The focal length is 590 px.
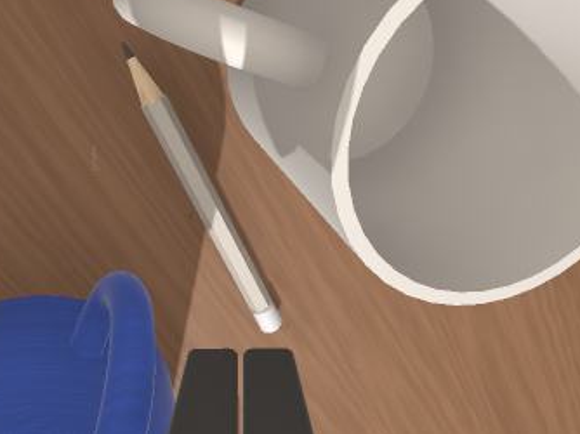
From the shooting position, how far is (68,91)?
16.6cm

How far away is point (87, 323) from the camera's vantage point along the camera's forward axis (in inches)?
6.45

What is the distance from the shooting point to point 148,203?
186mm

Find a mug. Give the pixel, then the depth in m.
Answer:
(455,98), 0.179 m

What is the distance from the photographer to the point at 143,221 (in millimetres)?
188

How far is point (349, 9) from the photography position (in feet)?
0.345

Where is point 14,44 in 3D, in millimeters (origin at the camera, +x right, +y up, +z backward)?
(-75, 47, -157)

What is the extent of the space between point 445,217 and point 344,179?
5.8cm

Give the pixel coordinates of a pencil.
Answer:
(202,195)

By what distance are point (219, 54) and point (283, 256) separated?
11.6 cm

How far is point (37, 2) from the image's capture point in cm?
15.5

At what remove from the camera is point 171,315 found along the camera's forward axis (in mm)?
204

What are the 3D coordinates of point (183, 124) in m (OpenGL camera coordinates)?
(-0.033, 0.028, -0.179)

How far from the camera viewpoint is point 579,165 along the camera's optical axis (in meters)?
0.134
